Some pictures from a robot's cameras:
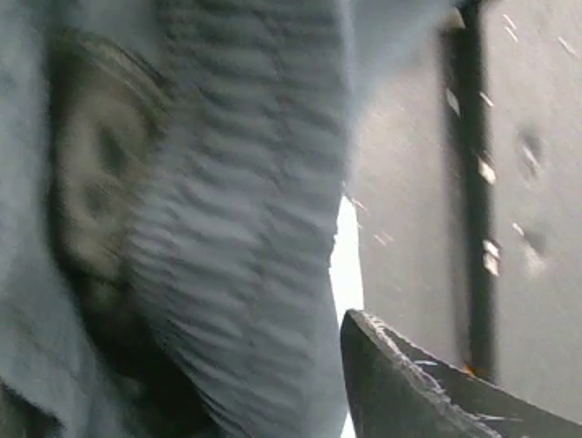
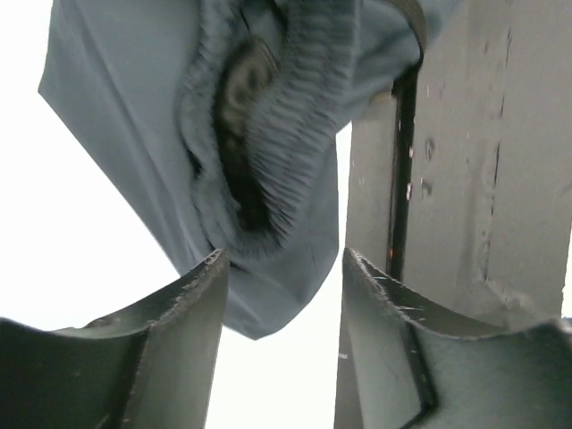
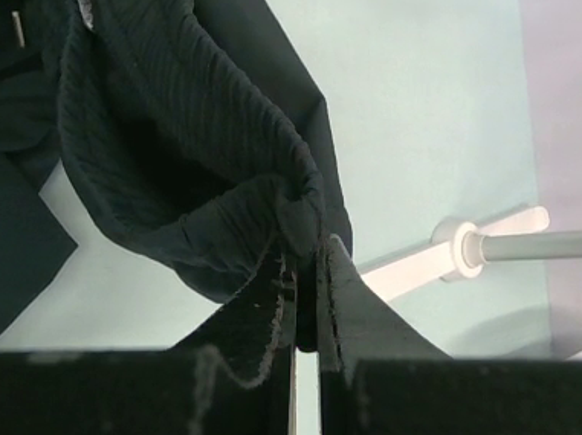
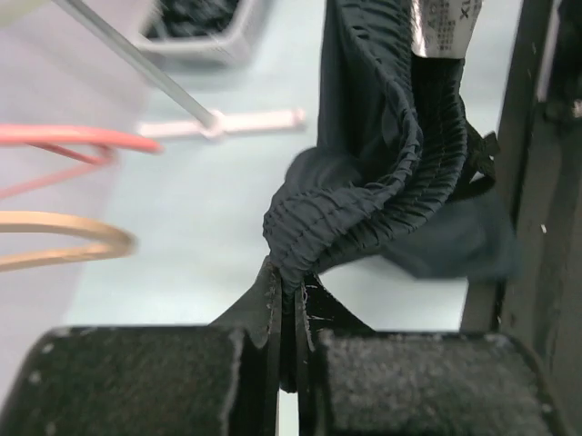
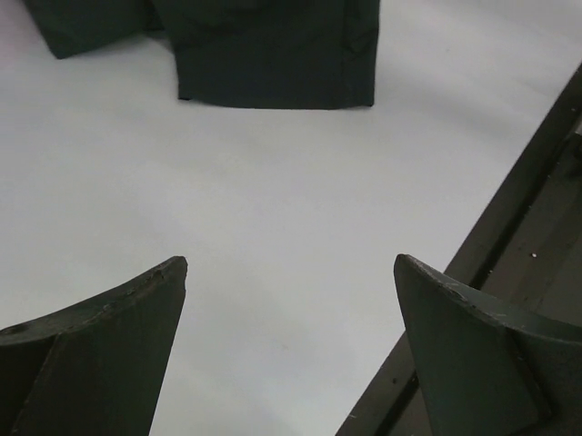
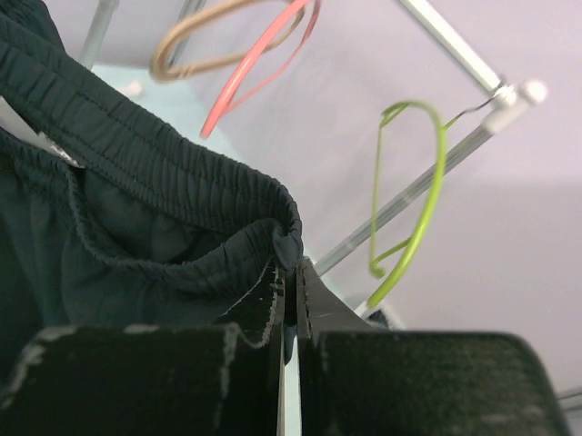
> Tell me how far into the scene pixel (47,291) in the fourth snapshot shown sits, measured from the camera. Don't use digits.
Sixty-seven centimetres
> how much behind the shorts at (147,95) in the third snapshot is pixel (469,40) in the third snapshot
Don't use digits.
Forty-seven centimetres
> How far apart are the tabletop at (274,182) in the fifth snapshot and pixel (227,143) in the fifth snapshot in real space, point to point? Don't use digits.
Nine centimetres
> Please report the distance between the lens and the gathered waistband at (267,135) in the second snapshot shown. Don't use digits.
Seventeen centimetres
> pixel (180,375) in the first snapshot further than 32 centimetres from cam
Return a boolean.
False
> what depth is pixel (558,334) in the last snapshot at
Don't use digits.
Sixty-four centimetres
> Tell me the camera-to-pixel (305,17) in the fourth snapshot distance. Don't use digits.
Seventy centimetres
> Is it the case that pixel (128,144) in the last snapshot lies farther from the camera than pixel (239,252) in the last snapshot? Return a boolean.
True
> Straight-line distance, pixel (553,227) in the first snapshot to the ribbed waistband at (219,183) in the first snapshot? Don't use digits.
Twelve centimetres
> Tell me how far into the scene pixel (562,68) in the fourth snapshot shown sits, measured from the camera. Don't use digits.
Fifty centimetres
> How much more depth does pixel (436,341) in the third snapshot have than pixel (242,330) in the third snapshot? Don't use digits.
Forty-nine centimetres
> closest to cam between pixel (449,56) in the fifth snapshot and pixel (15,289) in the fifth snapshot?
Pixel (15,289) in the fifth snapshot
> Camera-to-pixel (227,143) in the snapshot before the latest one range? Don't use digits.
Forty-eight centimetres
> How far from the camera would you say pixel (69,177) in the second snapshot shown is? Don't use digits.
Twenty-four centimetres
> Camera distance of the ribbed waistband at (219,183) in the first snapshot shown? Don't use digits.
Thirteen centimetres
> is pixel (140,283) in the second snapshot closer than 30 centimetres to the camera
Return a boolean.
True
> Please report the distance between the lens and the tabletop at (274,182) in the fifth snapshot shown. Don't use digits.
Forty-six centimetres
